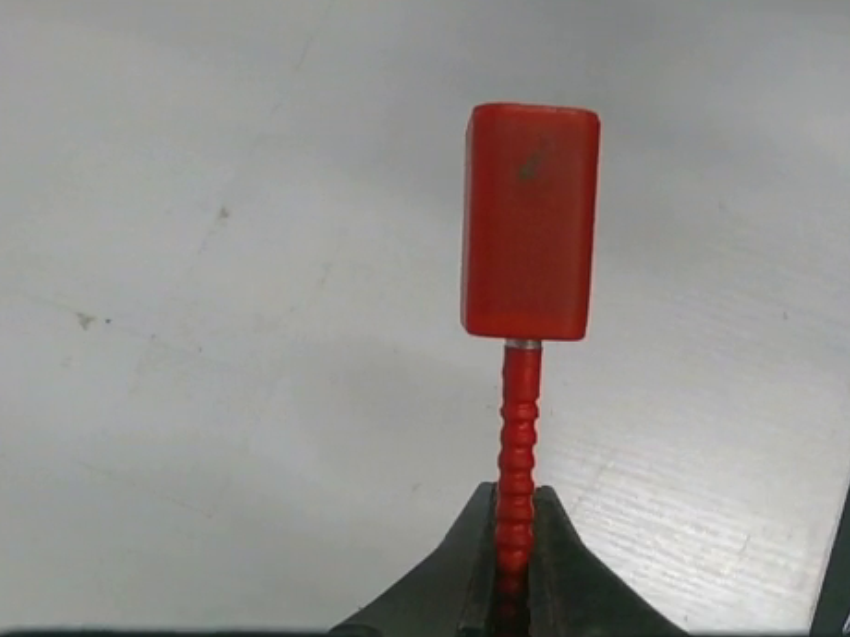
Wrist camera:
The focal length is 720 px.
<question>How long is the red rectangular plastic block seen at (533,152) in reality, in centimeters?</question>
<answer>3.1</answer>
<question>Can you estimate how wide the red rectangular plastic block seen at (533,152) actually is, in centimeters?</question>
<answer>1.7</answer>
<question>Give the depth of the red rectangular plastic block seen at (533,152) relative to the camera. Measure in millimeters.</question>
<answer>96</answer>
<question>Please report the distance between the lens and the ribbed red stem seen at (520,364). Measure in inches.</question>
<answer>4.1</answer>
